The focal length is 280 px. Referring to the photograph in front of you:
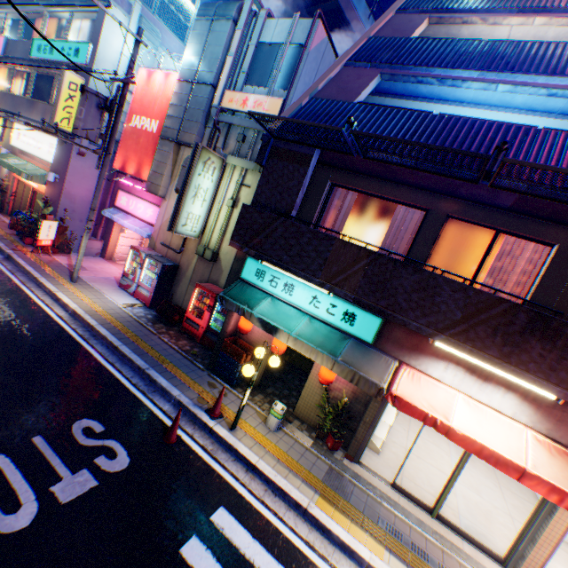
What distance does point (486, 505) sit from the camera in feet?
26.8

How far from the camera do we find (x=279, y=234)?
284 inches

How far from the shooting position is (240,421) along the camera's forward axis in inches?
300

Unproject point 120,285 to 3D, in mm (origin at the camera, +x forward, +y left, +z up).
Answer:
(13156, 7585, -62)

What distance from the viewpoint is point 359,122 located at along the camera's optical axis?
699 cm

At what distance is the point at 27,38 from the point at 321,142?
2268 cm

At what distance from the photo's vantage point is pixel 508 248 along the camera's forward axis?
6.46 m

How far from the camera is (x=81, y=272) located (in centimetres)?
1312

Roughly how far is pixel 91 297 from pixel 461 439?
1264cm

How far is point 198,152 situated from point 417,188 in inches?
297

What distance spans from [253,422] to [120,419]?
10.7 feet

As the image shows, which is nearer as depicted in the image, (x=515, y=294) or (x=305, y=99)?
(x=515, y=294)

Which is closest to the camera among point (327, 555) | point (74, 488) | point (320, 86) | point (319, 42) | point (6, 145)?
point (74, 488)

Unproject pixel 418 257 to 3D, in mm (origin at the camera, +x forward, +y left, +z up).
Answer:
(6973, -3301, 643)

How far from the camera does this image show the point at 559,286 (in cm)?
579

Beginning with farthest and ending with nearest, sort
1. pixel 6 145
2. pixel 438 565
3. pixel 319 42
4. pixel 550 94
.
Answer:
pixel 6 145
pixel 319 42
pixel 550 94
pixel 438 565

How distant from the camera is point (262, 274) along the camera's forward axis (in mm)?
8594

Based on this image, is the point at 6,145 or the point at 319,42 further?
the point at 6,145

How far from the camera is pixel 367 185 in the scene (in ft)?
24.8

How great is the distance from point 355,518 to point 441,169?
7502 mm

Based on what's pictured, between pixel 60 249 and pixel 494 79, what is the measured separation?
1887cm

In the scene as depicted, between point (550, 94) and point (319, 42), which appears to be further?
point (319, 42)

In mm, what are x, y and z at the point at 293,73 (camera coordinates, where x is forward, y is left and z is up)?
(10477, -344, 7776)
